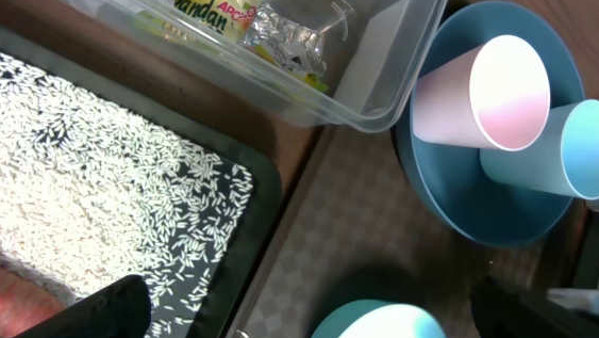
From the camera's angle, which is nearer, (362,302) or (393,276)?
(362,302)

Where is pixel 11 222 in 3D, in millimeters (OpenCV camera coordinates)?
(-170, 31, 206)

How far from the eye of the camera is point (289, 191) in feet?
0.877

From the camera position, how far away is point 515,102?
0.835ft

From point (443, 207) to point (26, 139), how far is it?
0.308 m

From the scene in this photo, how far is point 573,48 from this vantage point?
0.381 metres

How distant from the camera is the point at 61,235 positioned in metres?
0.214

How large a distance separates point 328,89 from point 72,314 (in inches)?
9.21

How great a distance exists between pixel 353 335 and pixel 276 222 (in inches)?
3.77

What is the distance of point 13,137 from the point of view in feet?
0.681

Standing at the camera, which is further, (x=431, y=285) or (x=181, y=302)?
(x=431, y=285)

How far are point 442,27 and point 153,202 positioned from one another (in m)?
0.243

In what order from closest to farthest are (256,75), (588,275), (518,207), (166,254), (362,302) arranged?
(256,75) < (166,254) < (362,302) < (518,207) < (588,275)

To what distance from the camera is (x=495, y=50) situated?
0.229m

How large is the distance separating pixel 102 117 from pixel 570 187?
0.330 m

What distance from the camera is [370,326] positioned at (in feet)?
0.782

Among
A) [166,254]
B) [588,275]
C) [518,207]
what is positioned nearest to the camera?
[166,254]

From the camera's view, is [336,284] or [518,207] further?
[518,207]

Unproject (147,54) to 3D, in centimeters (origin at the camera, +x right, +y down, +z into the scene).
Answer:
(-10.3, -7.7, 23.5)

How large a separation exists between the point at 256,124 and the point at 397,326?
0.179 m

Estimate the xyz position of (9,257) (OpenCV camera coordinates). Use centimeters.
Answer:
(-17.0, 5.2, 20.4)

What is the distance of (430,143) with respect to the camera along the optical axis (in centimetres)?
30.7

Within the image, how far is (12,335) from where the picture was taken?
0.625ft
